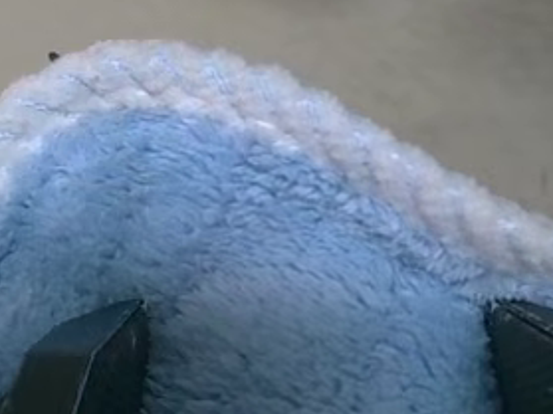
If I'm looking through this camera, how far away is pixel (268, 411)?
9.5 centimetres
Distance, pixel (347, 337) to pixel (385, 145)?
2.8 centimetres
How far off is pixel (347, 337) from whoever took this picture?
9.9 centimetres
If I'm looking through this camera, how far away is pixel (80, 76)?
10.7 centimetres
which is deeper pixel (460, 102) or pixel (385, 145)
Pixel (460, 102)
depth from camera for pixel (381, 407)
9.5 centimetres
